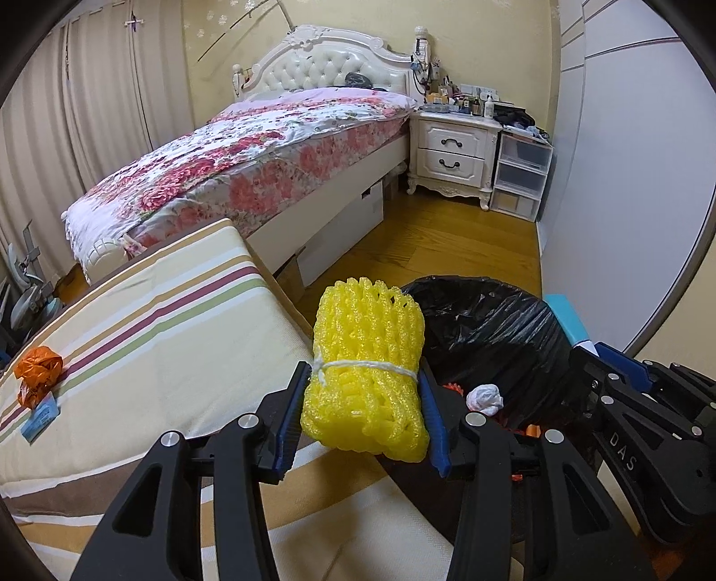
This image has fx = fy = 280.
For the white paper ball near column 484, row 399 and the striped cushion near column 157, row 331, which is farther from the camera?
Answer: The white paper ball.
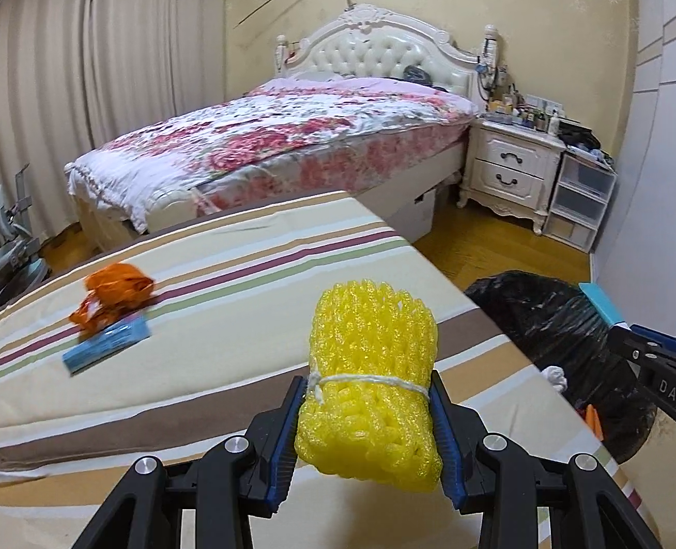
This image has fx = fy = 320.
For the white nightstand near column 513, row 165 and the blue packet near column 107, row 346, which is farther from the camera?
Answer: The white nightstand.
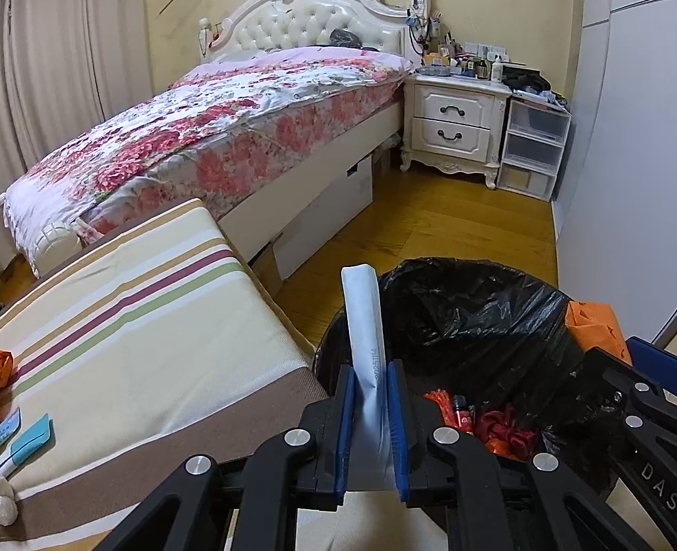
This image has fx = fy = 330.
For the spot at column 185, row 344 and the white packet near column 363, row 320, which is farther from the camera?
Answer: The spot at column 185, row 344.
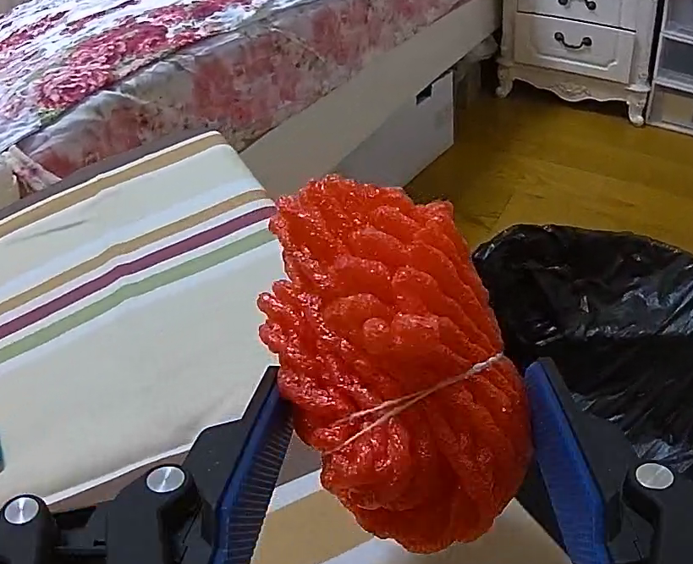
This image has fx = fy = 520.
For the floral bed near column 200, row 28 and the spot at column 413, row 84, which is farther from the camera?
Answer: The spot at column 413, row 84.
